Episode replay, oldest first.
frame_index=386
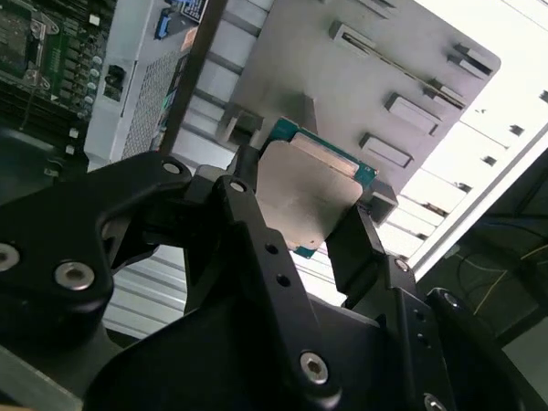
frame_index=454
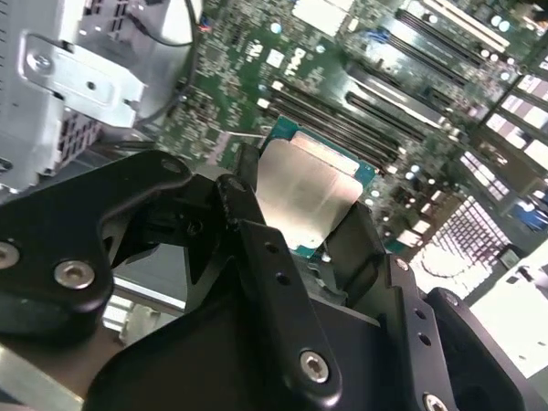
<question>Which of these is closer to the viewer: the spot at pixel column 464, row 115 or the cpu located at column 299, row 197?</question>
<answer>the cpu located at column 299, row 197</answer>
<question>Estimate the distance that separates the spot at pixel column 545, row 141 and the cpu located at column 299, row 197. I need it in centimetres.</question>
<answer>Straight line: 25 centimeters.</answer>
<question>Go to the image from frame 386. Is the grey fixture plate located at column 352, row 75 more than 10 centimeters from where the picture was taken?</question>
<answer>Yep.</answer>
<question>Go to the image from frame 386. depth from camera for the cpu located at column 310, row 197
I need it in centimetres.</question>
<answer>It's roughly 14 centimeters from the lens.</answer>
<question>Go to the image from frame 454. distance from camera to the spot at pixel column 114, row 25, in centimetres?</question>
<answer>Roughly 31 centimeters from the viewpoint.</answer>
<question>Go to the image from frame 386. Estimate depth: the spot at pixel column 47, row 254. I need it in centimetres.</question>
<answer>6 centimeters, roughly.</answer>
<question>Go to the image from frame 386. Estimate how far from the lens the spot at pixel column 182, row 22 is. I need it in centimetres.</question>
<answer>Around 28 centimeters.</answer>
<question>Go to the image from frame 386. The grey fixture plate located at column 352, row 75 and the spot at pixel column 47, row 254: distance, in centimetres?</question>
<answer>Roughly 34 centimeters.</answer>
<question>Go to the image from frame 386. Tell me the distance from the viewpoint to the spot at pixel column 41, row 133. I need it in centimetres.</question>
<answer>The depth is 38 centimeters.</answer>
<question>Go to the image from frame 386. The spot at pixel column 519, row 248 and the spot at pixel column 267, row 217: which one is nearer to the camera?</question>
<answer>The spot at pixel column 267, row 217 is in front.</answer>
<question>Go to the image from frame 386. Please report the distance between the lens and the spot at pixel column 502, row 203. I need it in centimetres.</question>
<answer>I'd say 131 centimeters.</answer>
